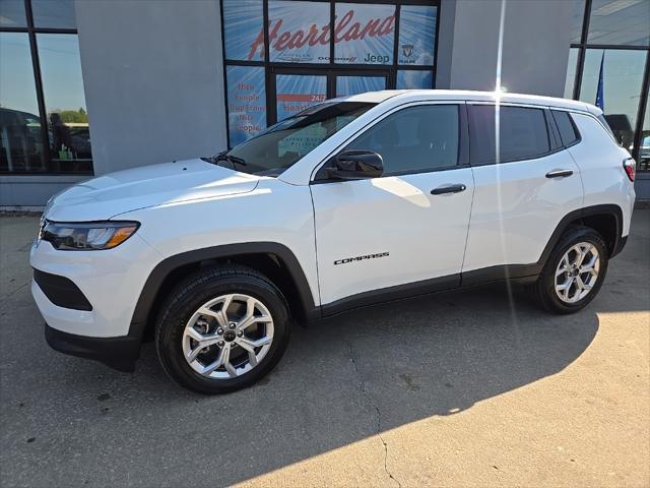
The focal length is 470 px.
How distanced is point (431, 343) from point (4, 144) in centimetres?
850

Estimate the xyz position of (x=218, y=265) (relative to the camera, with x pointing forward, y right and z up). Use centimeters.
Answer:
(275, -62, -13)

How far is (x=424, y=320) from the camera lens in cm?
389

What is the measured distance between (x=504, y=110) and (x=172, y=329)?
2860 mm

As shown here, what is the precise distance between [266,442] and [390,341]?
4.55ft

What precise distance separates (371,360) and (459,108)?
1929 mm

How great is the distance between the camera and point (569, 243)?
3.79 m

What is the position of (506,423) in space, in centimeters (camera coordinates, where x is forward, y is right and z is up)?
(262, 102, -101)

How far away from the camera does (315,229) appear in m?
2.83

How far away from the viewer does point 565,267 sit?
3.87 meters

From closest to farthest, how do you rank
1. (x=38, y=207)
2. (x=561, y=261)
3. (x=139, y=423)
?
(x=139, y=423) < (x=561, y=261) < (x=38, y=207)

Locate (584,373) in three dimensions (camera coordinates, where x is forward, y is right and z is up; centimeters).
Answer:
(314, 175, -87)

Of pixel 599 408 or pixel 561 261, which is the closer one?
pixel 599 408

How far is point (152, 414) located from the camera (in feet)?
8.75

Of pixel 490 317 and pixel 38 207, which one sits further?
pixel 38 207

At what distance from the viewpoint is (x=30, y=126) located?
8328 mm

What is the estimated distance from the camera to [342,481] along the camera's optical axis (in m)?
2.21

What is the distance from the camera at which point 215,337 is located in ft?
8.98

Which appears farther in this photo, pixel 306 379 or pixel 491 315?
pixel 491 315

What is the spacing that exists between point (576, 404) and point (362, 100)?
8.10 feet

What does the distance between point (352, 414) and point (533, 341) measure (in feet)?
5.60

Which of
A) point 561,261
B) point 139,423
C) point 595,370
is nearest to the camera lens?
point 139,423

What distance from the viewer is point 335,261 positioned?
294 cm
